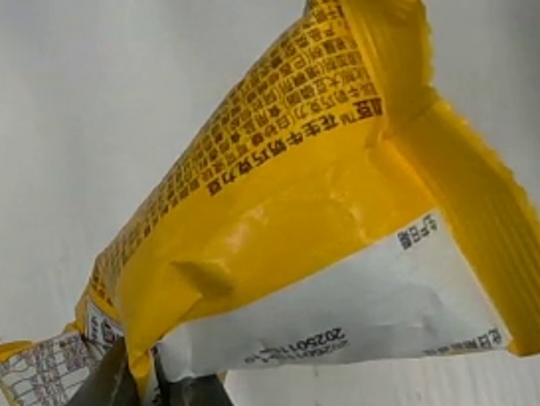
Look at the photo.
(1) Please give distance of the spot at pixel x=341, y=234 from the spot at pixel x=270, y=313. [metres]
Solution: 0.015 m
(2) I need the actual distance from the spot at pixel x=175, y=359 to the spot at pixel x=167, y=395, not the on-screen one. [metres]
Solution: 0.005 m
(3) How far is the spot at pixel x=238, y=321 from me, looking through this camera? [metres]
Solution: 0.113 m
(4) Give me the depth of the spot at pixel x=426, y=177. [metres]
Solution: 0.113 m
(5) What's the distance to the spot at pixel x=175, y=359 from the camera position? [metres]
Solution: 0.115 m
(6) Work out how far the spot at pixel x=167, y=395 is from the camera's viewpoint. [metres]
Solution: 0.114 m
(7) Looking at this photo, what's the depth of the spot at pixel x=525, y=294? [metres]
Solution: 0.110 m
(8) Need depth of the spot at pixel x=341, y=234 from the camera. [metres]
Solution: 0.110 m
